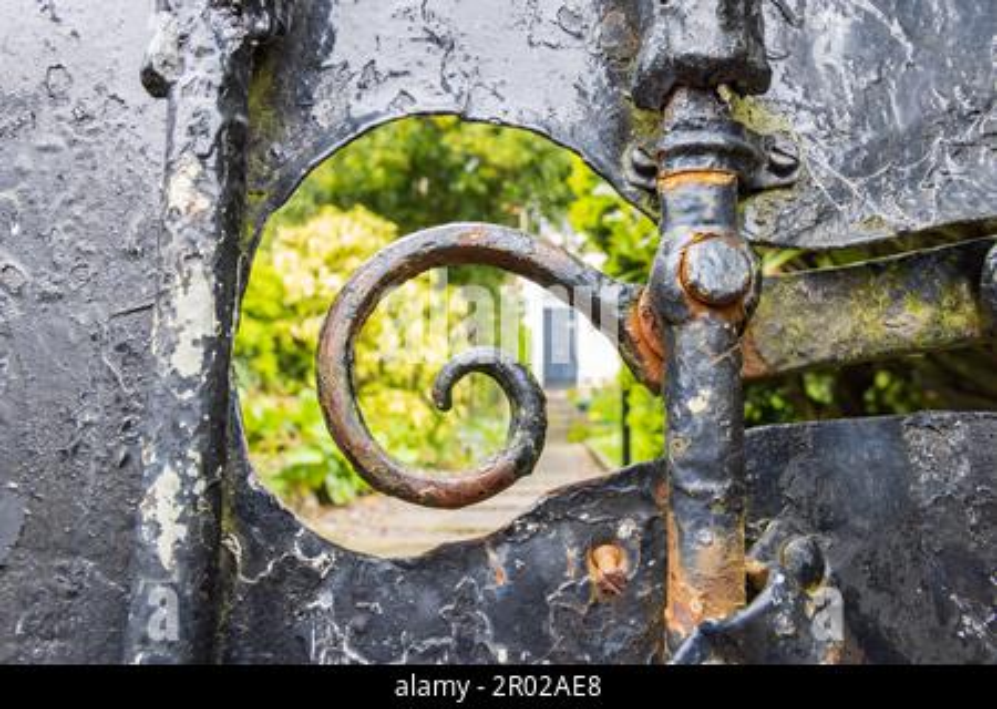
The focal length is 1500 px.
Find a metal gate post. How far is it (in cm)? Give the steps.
Pixel: (701, 357)
Opposite edges: (701, 91), (701, 623)
Apparent span = 623 - 91 = 532 px
Real span: about 17.3 cm
Distance = focal length * real span / apparent span = 1500 * 17.3 / 532 = 48.8 cm
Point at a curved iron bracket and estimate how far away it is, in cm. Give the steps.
Pixel: (481, 360)
Opposite edges: (344, 453), (570, 255)
Apparent span = sqrt((570 - 344)^2 + (453 - 255)^2) = 300 px
Real span: about 10.6 cm
Distance = focal length * real span / apparent span = 1500 * 10.6 / 300 = 53.0 cm
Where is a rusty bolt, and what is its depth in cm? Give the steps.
Pixel: (716, 271)
Opposite edges: (683, 258), (749, 286)
Apparent span = sqrt((749 - 683)^2 + (286 - 258)^2) = 72 px
Real span: about 2.3 cm
Distance = focal length * real span / apparent span = 1500 * 2.3 / 72 = 47.9 cm
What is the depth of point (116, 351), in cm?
55.8
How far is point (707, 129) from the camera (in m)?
0.501
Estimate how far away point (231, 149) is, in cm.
49.9
